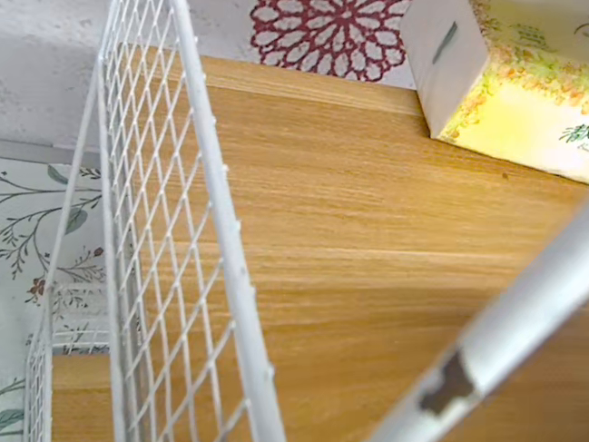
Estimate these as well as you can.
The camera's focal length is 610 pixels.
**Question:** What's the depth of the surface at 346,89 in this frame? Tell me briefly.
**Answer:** Somewhere near 0.260 m.

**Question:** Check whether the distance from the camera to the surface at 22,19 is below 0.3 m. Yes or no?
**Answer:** no

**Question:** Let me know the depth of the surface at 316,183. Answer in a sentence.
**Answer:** The surface at 316,183 sits about 0.214 m away.

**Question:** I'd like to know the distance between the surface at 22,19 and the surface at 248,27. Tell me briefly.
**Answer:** Estimated: 0.176 m.

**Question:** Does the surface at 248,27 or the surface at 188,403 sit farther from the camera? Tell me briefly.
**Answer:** The surface at 248,27, by depth.

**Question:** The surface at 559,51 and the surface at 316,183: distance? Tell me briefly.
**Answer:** About 0.112 m, straight-line.

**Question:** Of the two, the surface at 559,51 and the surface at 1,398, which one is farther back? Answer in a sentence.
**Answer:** It's the surface at 1,398.

